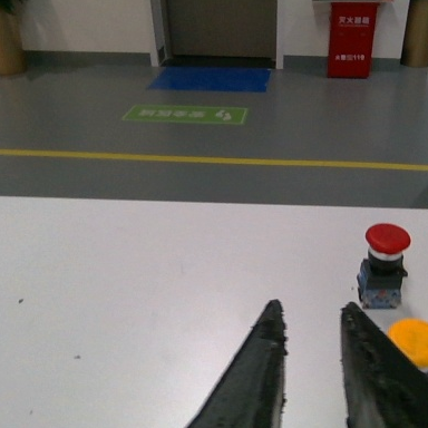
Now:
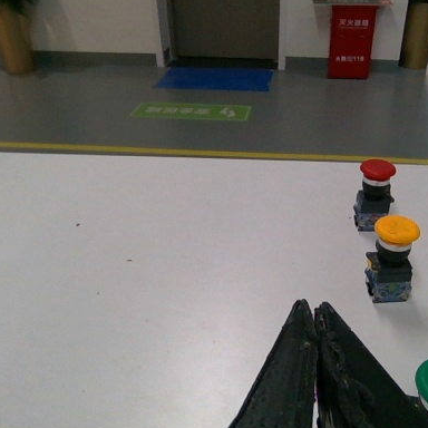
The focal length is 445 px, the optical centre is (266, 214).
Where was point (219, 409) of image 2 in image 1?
out of view
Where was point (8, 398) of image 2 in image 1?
out of view
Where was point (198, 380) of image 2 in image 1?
out of view
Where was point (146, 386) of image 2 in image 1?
out of view
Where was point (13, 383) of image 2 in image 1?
out of view
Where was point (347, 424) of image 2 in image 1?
on the gripper
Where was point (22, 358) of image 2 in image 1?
out of view
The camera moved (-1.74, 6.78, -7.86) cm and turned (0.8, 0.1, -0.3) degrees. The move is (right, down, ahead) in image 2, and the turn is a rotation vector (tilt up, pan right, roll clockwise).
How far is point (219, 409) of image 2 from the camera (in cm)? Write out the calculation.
Same point in image 1: out of view, so can't triangulate
Estimated depth ≈ 31.2 cm
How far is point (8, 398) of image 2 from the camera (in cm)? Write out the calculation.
Same point in image 1: out of view, so can't triangulate
Estimated depth ≈ 31.8 cm
